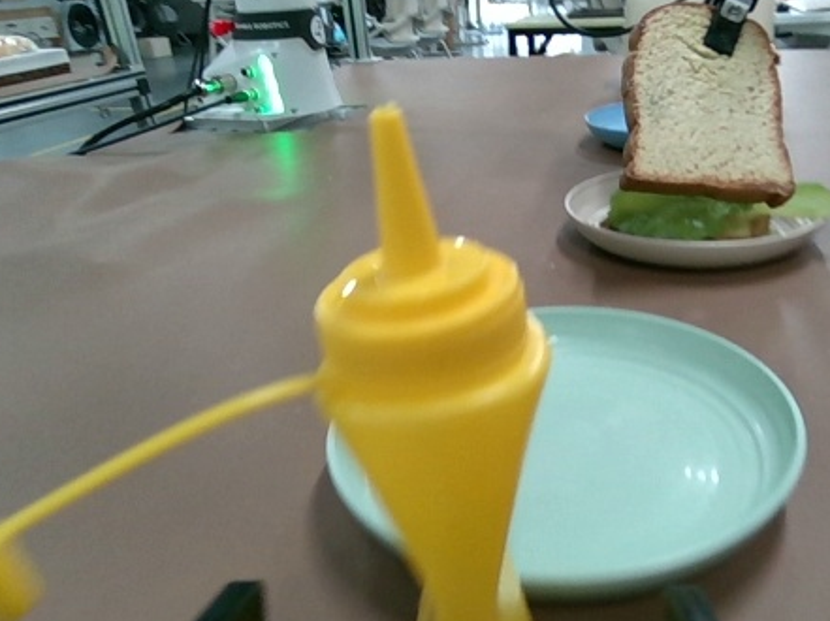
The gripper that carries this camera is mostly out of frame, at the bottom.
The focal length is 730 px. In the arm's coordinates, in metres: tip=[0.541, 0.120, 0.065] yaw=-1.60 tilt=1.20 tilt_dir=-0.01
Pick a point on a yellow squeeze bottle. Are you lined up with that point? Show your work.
Yellow squeeze bottle: pixel (446, 448)
Where the gripper would land if lowered straight down: (470, 605)
Gap right in the picture ≈ 0.004 m
Gap up in the picture ≈ -0.030 m, ignoring height (the point only appears above the landing spot because of the viewpoint)
Picture right, in the arm's axes = (cos(yaw), sin(yaw)) = (cos(-1.60), sin(-1.60)) = (-0.029, -1.000)
Picture up, in the arm's axes = (-sin(yaw), cos(yaw)) = (1.000, -0.029)
Move = gap right * picture right + gap up * picture up = 0.004 * (-0.029, -1.000) + (-0.030) * (1.000, -0.029) = (-0.030, -0.003) m
New position = tip + move = (0.541, 0.120) + (-0.030, -0.003) = (0.511, 0.117) m
Length of the move = sqrt((-0.030)^2 + (-0.003)^2) = 0.030 m
Lined up (within 0.02 m)? 0.030 >= 0.02, so no
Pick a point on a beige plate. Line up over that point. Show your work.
Beige plate: pixel (665, 245)
Where the gripper would land if lowered straight down: (470, 605)
Gap right in the picture ≈ 0.109 m
Gap up in the picture ≈ 0.344 m
Picture right, in the arm's axes = (cos(yaw), sin(yaw)) = (cos(-1.60), sin(-1.60)) = (-0.029, -1.000)
Picture up, in the arm's axes = (-sin(yaw), cos(yaw)) = (1.000, -0.029)
Move = gap right * picture right + gap up * picture up = 0.109 * (-0.029, -1.000) + 0.344 * (1.000, -0.029) = (0.341, -0.119) m
New position = tip + move = (0.541, 0.120) + (0.341, -0.119) = (0.882, 0.001) m
Length of the move = sqrt(0.341^2 + (-0.119)^2) = 0.361 m
Lined up already (within 0.02 m)? 0.361 >= 0.02, so no
